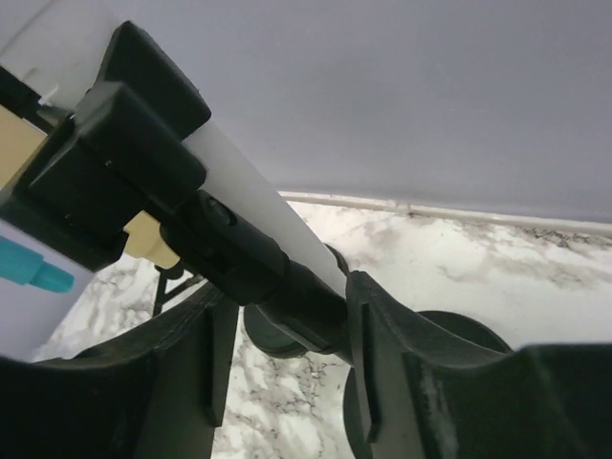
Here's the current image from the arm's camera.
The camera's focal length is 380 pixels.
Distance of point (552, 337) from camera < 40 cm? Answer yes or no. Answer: Yes.
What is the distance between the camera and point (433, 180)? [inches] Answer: I'd estimate 11.2 in.
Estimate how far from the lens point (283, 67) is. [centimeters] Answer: Approximately 25.8 cm.
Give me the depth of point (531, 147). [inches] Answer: Close to 8.2 in.
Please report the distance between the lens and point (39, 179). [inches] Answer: About 2.8 in.
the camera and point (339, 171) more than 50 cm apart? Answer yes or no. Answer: No.
